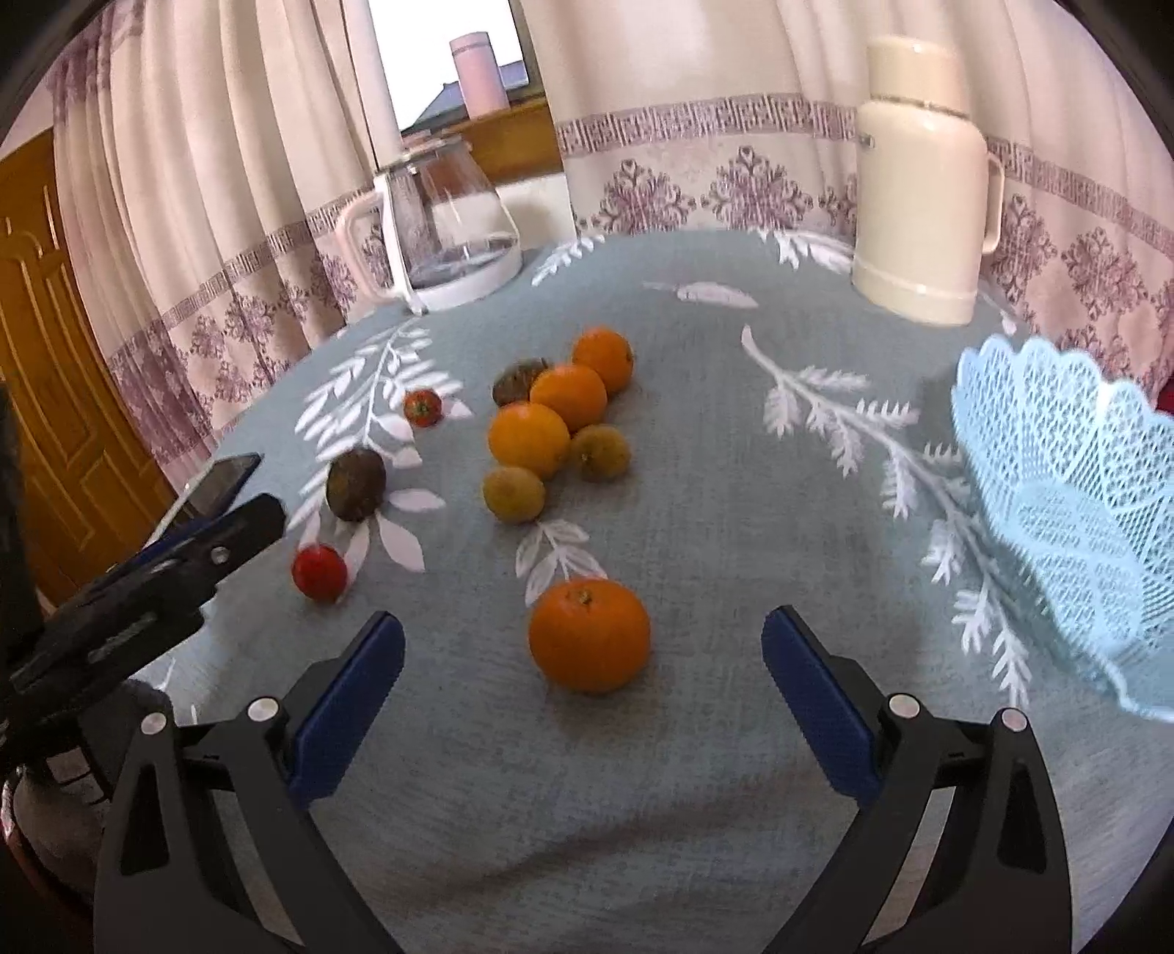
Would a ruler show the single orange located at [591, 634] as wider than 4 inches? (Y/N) N
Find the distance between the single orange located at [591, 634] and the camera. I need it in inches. 5.1
